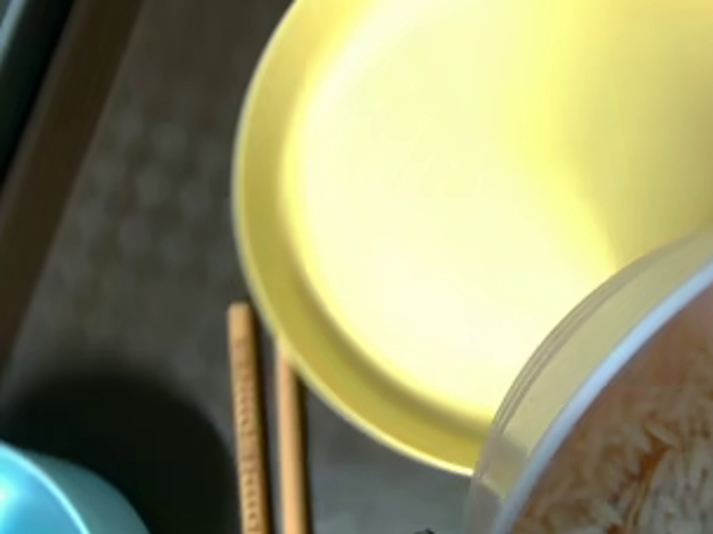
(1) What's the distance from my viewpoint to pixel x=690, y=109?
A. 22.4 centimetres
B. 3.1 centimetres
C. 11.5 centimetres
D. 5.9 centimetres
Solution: A. 22.4 centimetres
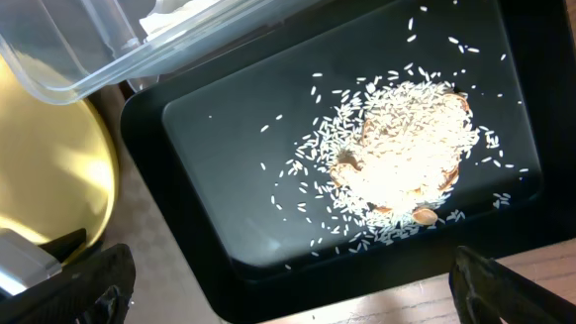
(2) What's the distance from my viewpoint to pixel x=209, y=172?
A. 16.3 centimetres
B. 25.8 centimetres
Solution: B. 25.8 centimetres
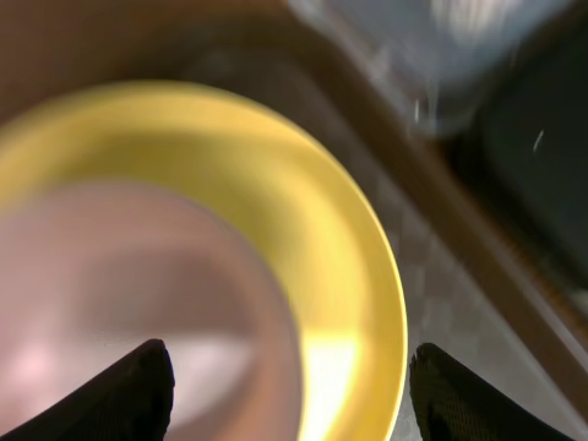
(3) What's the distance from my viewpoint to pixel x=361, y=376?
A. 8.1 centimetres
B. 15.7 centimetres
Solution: B. 15.7 centimetres
